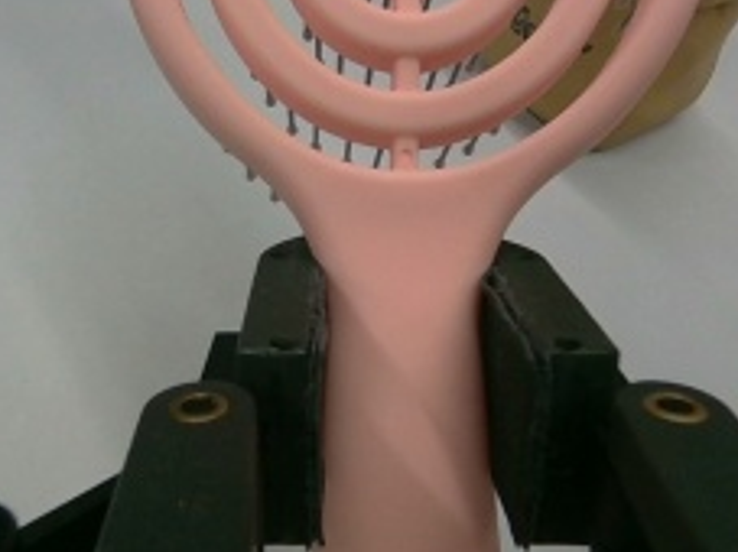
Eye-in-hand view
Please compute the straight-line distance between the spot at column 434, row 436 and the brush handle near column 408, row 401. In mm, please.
5
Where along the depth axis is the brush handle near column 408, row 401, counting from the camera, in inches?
3.0
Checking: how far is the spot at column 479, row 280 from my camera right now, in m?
0.079
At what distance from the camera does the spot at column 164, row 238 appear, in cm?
21.4
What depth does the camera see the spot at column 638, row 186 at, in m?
0.245
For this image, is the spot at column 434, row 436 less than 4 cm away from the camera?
No.
